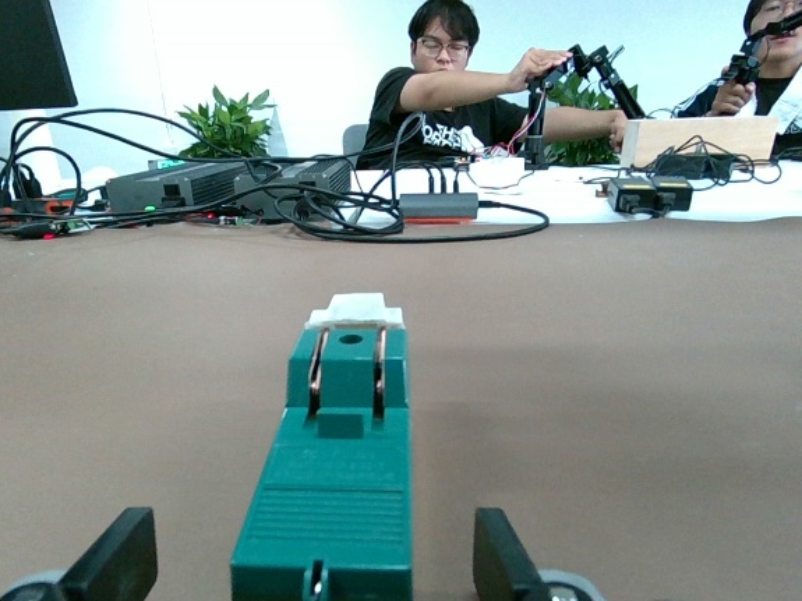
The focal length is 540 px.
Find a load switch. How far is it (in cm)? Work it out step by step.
Position in the image: (335, 481)
Endpoints: (261, 473), (410, 473)
Size in pixels = 410 - 261 = 149 px
Real size ~ 4.2 cm
Depth = focal length * real size / size in pixels = 540 * 4.2 / 149 = 15.2 cm
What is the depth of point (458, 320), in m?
0.340
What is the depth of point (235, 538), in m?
0.173
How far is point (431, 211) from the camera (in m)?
0.638
